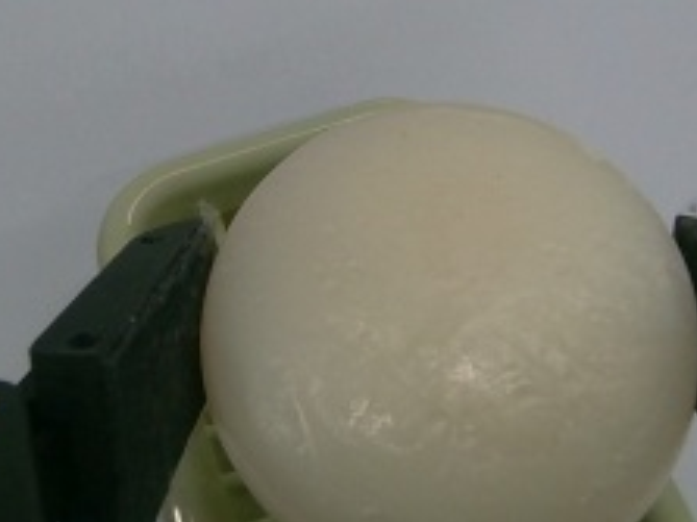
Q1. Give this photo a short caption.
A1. Cream ball between gripper jaws over a green container

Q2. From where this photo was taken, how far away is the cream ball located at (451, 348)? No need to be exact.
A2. 3 inches, roughly.

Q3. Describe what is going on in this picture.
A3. A large, shiny cream-coloured ball sits between two dark gripper jaws, one on each side. Behind and below it is a pale green container with rounded corners. The background is a plain, light grey surface.

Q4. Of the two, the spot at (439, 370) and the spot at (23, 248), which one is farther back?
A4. Probably the spot at (23, 248).

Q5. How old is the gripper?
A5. The photo doesn't show that.

